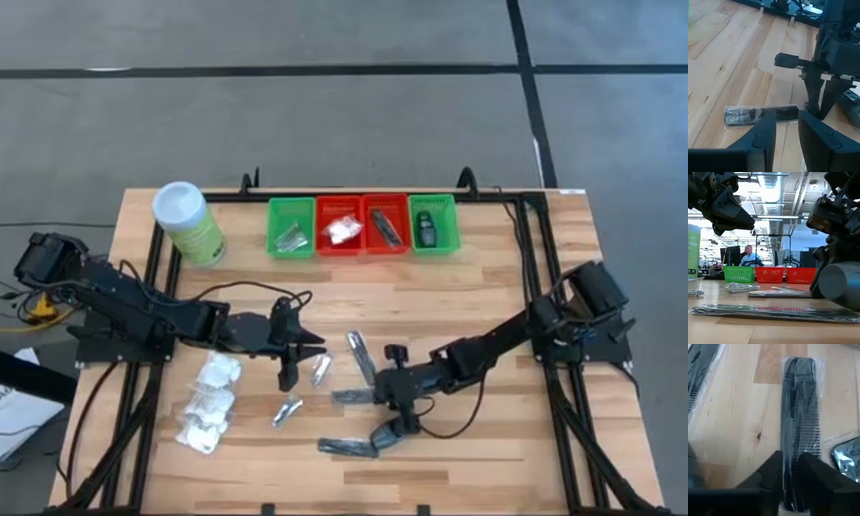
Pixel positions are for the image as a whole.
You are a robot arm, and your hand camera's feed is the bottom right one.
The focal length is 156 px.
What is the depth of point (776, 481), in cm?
6.7
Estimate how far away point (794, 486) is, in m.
0.081
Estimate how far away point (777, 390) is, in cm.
9.7
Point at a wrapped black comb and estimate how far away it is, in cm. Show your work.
Pixel: (800, 416)
Edge pixels: (780, 434), (820, 434)
Size in the image = 820 - 780 = 40 px
True size ≈ 2.2 cm
Depth = focal length × true size / size in the image = 156 × 2.2 / 40 = 8.6 cm
